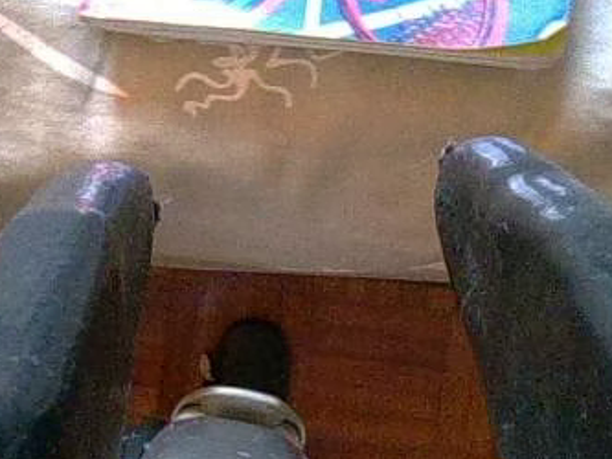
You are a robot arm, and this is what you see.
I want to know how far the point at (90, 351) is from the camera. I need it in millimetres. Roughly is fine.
64

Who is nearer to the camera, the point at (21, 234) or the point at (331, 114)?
point at (21, 234)

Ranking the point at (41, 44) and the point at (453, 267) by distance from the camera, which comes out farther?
point at (41, 44)

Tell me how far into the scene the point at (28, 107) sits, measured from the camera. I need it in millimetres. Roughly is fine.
256

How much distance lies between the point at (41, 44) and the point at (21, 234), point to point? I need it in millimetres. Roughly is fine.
199

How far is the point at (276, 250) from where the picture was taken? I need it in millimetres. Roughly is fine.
299

